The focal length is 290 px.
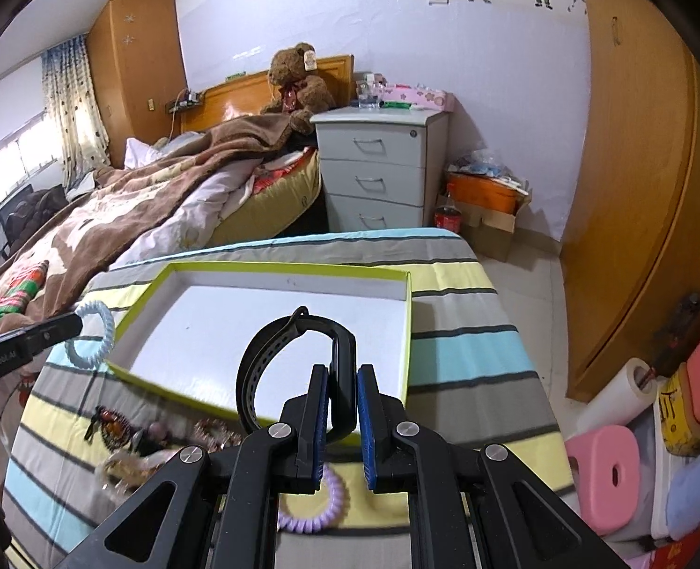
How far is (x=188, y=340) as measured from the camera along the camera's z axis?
0.800 feet

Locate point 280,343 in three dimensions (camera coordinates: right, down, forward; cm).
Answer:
(-3.2, 2.8, 13.0)

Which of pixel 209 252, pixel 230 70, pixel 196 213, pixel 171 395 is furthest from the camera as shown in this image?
pixel 230 70

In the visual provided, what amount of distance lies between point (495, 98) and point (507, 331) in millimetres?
1170

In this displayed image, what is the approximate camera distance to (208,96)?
1.463m

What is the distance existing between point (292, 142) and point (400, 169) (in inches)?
18.04

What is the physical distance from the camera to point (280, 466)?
6.4 cm

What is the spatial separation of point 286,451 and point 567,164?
1401 millimetres

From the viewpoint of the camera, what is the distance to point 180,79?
1504 millimetres

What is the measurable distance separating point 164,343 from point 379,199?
868 millimetres

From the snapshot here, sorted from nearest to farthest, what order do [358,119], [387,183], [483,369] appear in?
[483,369] < [358,119] < [387,183]

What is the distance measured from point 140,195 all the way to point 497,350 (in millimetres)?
1251

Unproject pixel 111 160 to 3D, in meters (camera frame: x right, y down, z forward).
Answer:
(-2.105, -1.159, 1.739)

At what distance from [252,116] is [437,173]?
0.776 meters

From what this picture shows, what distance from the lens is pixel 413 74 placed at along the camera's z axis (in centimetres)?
100.6

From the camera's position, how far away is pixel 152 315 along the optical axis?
26.8cm

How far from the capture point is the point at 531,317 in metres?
0.878

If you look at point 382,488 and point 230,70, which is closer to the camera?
point 382,488

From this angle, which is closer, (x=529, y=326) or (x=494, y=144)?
(x=529, y=326)

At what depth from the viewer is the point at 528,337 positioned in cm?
81.3

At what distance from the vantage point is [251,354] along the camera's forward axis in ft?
0.407

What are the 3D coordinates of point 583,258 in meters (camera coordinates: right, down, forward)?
(0.825, -0.106, 0.771)

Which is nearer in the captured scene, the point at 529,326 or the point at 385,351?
the point at 385,351
